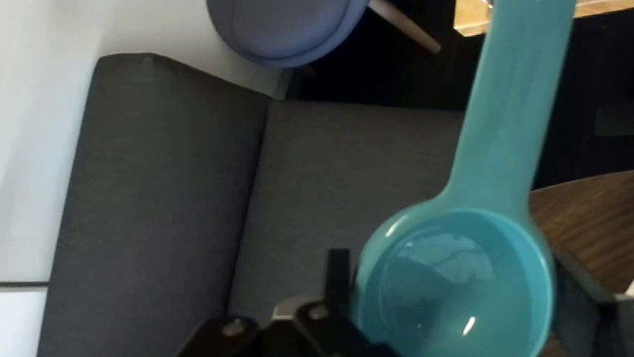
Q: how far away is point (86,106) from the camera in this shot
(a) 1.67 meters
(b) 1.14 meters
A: a
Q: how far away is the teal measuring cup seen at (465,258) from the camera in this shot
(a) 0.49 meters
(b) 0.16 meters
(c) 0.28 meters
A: b
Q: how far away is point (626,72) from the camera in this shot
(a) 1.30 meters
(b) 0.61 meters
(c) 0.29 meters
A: a
